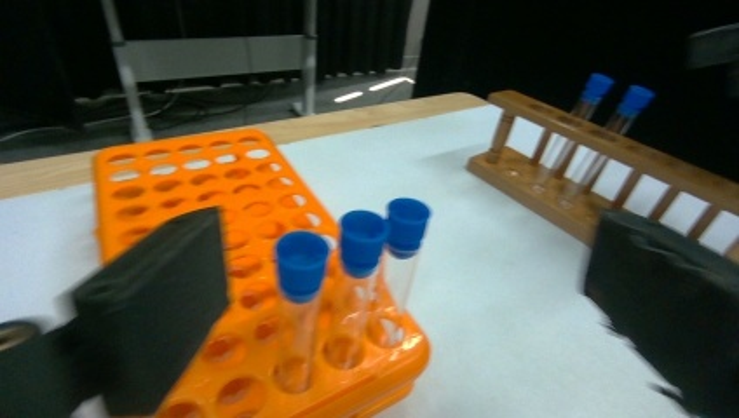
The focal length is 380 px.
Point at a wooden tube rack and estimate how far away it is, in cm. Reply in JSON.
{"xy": [501, 166], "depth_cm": 39.6}
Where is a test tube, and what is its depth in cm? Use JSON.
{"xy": [300, 248], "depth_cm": 11.6}
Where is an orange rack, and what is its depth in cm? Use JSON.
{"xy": [162, 178], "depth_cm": 25.2}
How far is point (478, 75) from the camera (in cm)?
132.0
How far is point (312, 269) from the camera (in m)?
0.11
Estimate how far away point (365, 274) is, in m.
0.13
